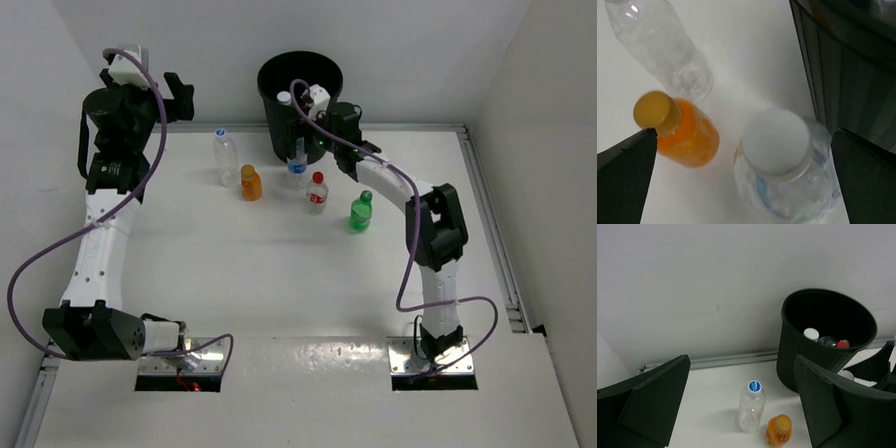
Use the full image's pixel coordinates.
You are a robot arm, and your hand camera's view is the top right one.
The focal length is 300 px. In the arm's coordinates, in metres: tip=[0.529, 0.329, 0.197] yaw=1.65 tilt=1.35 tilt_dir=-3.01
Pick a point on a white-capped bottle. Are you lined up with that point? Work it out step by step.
White-capped bottle: pixel (780, 160)
Spot straight below the gripper: (783, 197)
Error right in the picture: about 0.020 m
Error up in the picture: about -0.018 m, after correcting for the viewing angle (in raw pixels, the point is above the landing spot)
Picture right, in the arm's axes = (cos(yaw), sin(yaw)) = (cos(1.65), sin(1.65)) = (-0.079, 0.997)
Picture up, in the arm's axes = (-sin(yaw), cos(yaw)) = (-0.997, -0.079)
Move = error right * picture right + error up * picture up = 0.020 * (-0.079, 0.997) + (-0.018) * (-0.997, -0.079) = (0.016, 0.021) m
Goal = tip + move = (0.529, 0.329) + (0.016, 0.021) = (0.545, 0.350) m
Distance to move = sqrt(0.016^2 + 0.021^2) = 0.026 m
Lined up (within 0.02 m)? 0.026 >= 0.02, so no
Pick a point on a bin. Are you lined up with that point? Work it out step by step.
Bin: pixel (879, 112)
Spot straight below the gripper: (783, 197)
Error right in the picture: about 0.067 m
Error up in the picture: about 0.007 m
Picture right, in the arm's axes = (cos(yaw), sin(yaw)) = (cos(1.65), sin(1.65)) = (-0.079, 0.997)
Picture up, in the arm's axes = (-sin(yaw), cos(yaw)) = (-0.997, -0.079)
Move = error right * picture right + error up * picture up = 0.067 * (-0.079, 0.997) + 0.007 * (-0.997, -0.079) = (-0.012, 0.066) m
Goal = tip + move = (0.529, 0.329) + (-0.012, 0.066) = (0.517, 0.395) m
Distance to move = sqrt((-0.012)^2 + 0.066^2) = 0.067 m
Lined up (within 0.02 m)? 0.067 >= 0.02, so no
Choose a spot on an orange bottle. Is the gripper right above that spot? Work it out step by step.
Orange bottle: pixel (688, 134)
Spot straight below the gripper: (783, 197)
Error right in the picture: about -0.085 m
Error up in the picture: about 0.053 m
Picture right, in the arm's axes = (cos(yaw), sin(yaw)) = (cos(1.65), sin(1.65)) = (-0.079, 0.997)
Picture up, in the arm's axes = (-sin(yaw), cos(yaw)) = (-0.997, -0.079)
Move = error right * picture right + error up * picture up = -0.085 * (-0.079, 0.997) + 0.053 * (-0.997, -0.079) = (-0.046, -0.089) m
Goal = tip + move = (0.529, 0.329) + (-0.046, -0.089) = (0.483, 0.240) m
Distance to move = sqrt((-0.046)^2 + (-0.089)^2) = 0.100 m
Lined up (within 0.02 m)? 0.100 >= 0.02, so no
